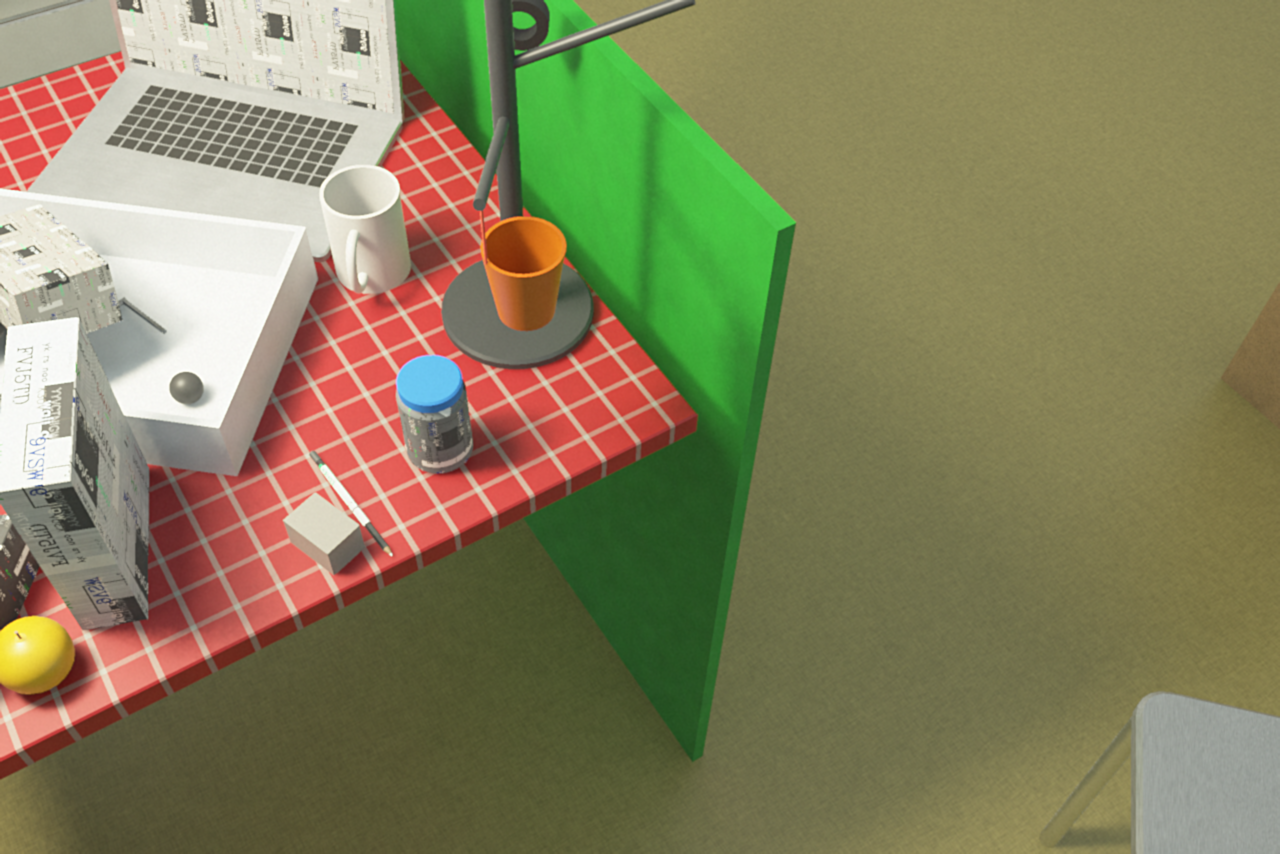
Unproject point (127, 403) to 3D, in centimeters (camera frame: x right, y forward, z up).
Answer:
(-49.9, 124.7, 2.3)

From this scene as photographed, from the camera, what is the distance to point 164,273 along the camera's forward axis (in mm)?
1354

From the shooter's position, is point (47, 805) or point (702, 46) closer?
point (47, 805)

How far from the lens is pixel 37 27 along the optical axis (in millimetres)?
2869

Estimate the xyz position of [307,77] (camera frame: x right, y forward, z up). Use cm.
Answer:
(-38.7, 149.2, 40.7)

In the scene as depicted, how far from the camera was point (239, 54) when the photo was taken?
149.3 centimetres

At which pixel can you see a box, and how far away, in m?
[74,474], 0.955 m

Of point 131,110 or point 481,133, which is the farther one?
point 481,133

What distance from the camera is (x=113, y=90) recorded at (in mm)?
1519

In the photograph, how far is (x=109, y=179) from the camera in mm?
1426

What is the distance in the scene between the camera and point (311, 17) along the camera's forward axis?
1.435m

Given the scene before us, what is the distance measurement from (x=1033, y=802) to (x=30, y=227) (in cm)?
161.0

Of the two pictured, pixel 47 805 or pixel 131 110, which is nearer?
pixel 131 110

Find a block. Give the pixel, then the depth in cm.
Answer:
[324,533], 112.4 cm

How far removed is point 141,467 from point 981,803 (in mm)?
1384

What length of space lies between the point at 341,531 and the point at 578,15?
0.563m

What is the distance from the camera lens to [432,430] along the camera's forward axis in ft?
3.779

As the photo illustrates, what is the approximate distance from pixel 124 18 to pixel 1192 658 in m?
1.871

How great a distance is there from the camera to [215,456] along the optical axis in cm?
118.1
